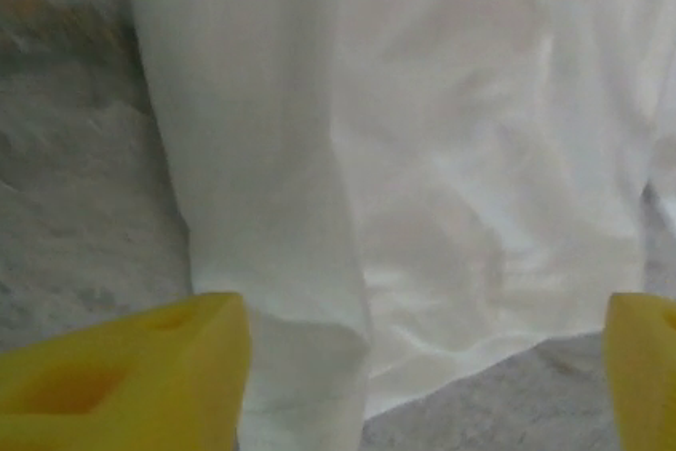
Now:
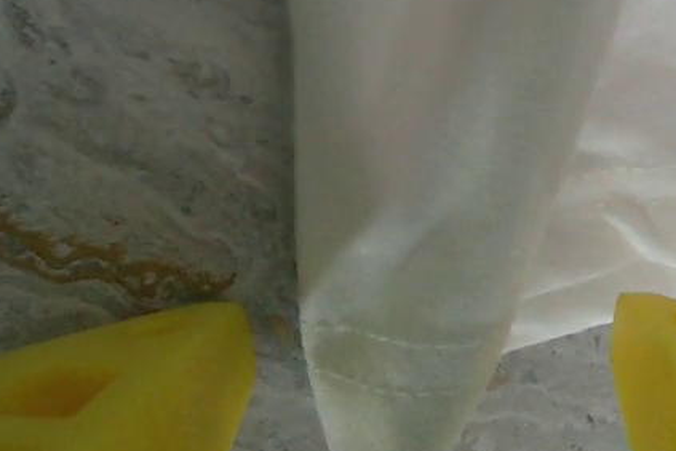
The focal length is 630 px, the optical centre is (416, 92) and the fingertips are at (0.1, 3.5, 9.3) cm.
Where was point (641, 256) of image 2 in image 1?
[418, 350]
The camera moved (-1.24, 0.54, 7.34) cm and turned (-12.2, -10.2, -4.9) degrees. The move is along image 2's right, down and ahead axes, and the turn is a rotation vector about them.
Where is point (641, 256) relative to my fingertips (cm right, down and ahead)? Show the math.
Match in image 1: (418, 350)
Lens distortion: small
Without the rotation = (418, 350) rotated by (12.2, 10.2, 4.9) degrees = (512, 210)
Disparity in x = 512 - 641 = -129 px
Pixels from centre = 512 - 416 = 96 px
Depth = (focal length * move right - pixels from centre * move ahead) / disparity = (630 * (-1.24) - 96 * 7.34) / (-129) = (-781.2 - 704.64) / (-129) = -1485.84 / (-129) = 11.5 cm
Right of the camera = (x - centre x) * depth / focal length = (641 - 416) * 11.5 / 630 = 4.1 cm
Down from the camera = (y - centre y) * depth / focal length = (256 - 92) * 11.5 / 630 = 3.0 cm
Offset = (right, down, depth) - fingertips = (4.1, 3.0, 11.5) - (0.1, 3.5, 9.3) = (4.0, -0.5, 2.2) cm
Between the fingers? no
